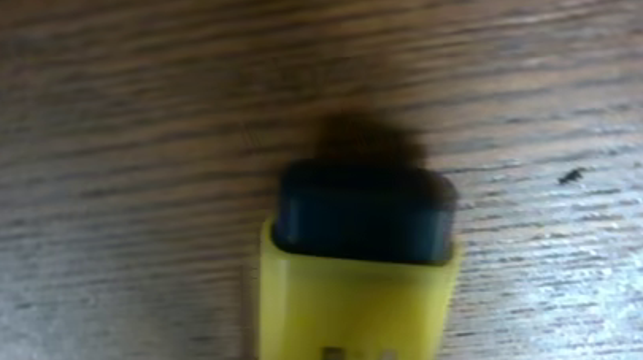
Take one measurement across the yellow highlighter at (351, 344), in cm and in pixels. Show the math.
Real span ≈ 2.6 cm
Edge pixels: (259, 342), (437, 347)
Apparent span = √((437 − 259)² + (347 − 342)²) = 178 px
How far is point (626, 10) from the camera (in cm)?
6.3
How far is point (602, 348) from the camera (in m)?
0.09
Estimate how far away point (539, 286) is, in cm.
8.3
